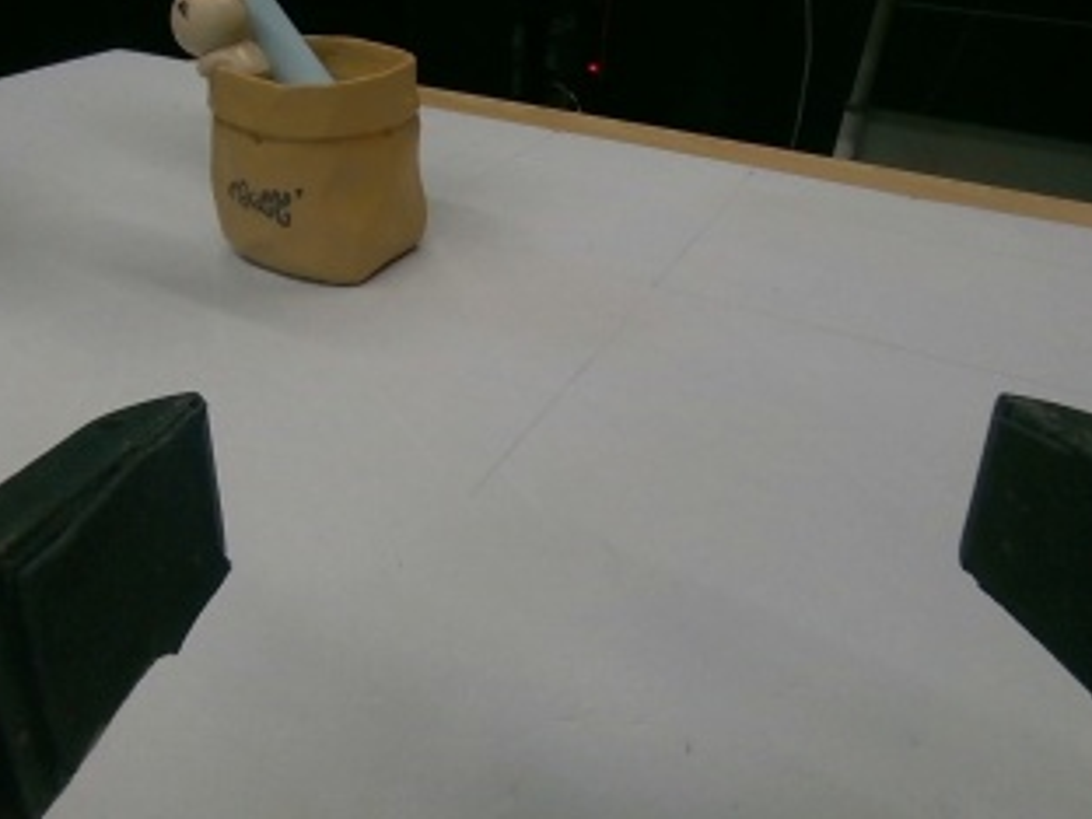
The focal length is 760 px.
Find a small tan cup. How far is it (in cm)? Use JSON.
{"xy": [313, 145], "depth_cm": 26.4}
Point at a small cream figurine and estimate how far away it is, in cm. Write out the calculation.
Pixel: (204, 19)
Opposite edges: (173, 28), (250, 28)
Size in pixels = 250 - 173 = 77 px
True size: about 2.5 cm
Depth = focal length * true size / size in pixels = 760 * 2.5 / 77 = 24.7 cm
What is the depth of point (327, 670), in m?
0.163
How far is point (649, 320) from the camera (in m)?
0.280
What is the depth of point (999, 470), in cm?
8.3
